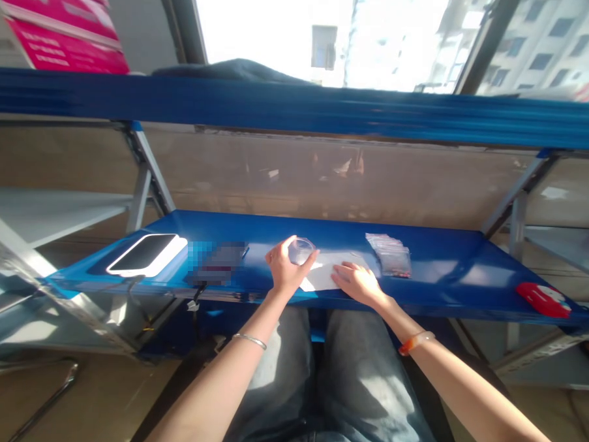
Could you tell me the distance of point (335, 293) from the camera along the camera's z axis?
0.427 meters

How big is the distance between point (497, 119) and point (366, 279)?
366 millimetres

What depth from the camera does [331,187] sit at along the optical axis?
47.91 inches

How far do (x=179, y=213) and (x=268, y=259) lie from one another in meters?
0.553

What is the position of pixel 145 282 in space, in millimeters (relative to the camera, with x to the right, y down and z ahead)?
(-307, 171, 480)

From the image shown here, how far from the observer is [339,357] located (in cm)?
38.9

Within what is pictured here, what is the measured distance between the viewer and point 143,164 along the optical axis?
69.4 centimetres

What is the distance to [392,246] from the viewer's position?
0.537 metres

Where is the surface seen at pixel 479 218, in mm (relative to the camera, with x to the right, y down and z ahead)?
(871, -14, 879)

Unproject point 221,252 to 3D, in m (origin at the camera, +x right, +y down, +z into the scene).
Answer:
(-0.172, 0.099, 0.526)

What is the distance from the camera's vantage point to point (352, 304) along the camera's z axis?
0.440 m

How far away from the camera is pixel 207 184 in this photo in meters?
1.389

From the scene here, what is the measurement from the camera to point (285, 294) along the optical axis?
0.385m

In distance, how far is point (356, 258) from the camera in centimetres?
52.2
